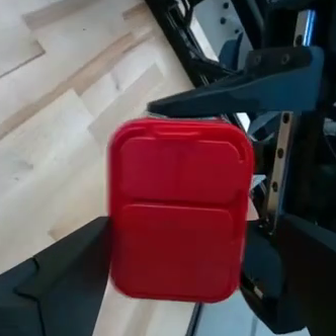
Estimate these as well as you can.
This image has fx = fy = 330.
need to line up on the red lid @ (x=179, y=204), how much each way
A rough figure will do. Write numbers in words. One centimetre to the left; one centimetre up.
